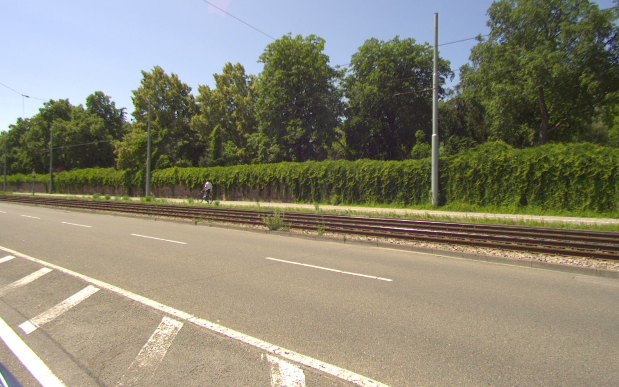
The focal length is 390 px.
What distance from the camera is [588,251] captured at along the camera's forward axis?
373 inches

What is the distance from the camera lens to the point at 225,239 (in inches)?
440

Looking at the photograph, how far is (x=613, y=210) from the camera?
16.6m

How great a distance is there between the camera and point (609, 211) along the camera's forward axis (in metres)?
16.6

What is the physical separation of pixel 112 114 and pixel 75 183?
23.5 meters

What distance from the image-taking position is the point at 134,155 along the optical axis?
42692mm

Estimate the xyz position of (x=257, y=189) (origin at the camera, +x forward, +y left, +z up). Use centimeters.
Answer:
(3069, 407, 29)

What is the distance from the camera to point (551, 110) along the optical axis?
29150 mm

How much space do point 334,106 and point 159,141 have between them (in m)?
21.8

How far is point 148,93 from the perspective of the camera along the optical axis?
45.8 metres

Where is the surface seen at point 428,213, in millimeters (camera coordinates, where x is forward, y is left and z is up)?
(19605, -5929, -961)

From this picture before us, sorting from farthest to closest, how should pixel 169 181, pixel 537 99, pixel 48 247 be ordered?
pixel 169 181 → pixel 537 99 → pixel 48 247

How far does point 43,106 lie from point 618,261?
85.2 metres

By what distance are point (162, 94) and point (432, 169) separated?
35.5m

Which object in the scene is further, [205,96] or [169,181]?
[205,96]

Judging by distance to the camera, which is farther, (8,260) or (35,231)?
(35,231)

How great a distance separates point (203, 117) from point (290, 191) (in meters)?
20.6

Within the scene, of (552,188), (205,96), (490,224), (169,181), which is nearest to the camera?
(490,224)

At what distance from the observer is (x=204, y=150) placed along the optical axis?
1801 inches

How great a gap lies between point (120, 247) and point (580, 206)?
18.1 m

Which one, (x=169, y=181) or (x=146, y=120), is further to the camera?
(x=146, y=120)

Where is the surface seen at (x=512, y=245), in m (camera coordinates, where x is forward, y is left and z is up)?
(10.54, -5.41, -1.34)

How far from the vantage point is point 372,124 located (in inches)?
1229
